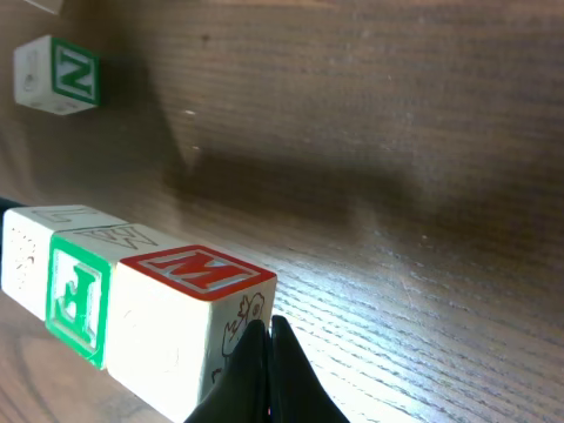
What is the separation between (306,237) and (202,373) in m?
0.082

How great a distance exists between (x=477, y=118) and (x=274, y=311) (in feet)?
0.345

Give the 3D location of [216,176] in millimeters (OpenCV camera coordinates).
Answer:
(-30, -16, 173)

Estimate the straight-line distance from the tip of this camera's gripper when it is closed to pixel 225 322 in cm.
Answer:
1.5

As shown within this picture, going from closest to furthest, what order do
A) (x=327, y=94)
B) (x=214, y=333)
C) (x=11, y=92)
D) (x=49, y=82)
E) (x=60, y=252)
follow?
1. (x=214, y=333)
2. (x=60, y=252)
3. (x=327, y=94)
4. (x=49, y=82)
5. (x=11, y=92)

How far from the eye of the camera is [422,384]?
13.8 cm

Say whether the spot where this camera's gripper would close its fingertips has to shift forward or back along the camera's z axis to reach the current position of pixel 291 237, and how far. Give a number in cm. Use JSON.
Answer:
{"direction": "forward", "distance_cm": 6.3}

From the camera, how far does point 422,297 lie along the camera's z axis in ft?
0.453

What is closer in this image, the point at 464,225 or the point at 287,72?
the point at 464,225

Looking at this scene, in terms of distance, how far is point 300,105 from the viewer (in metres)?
0.157

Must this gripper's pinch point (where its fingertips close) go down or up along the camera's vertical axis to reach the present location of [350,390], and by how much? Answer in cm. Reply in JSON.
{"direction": "down", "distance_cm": 3.4}

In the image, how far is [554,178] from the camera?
0.123m

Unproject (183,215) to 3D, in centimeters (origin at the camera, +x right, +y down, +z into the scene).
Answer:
(-4.7, 0.2, 18.0)

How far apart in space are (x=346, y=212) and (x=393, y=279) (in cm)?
3.0

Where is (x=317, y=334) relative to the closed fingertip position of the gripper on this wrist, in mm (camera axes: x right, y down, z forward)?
(20, 14, 59)

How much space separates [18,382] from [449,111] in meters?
0.288

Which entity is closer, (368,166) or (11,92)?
(368,166)

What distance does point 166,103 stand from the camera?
0.185 m

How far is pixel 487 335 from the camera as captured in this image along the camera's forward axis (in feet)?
0.427

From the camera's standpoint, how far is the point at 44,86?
17.9 centimetres

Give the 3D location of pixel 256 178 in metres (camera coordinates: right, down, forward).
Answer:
(-0.011, -0.014, 0.165)

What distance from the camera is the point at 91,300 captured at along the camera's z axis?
96 mm

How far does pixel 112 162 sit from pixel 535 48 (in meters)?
0.189

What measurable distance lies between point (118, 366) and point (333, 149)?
0.346 feet

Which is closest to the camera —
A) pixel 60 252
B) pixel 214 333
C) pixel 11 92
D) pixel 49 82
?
pixel 214 333

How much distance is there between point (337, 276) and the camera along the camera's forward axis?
0.150 metres

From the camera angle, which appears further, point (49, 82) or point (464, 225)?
point (49, 82)
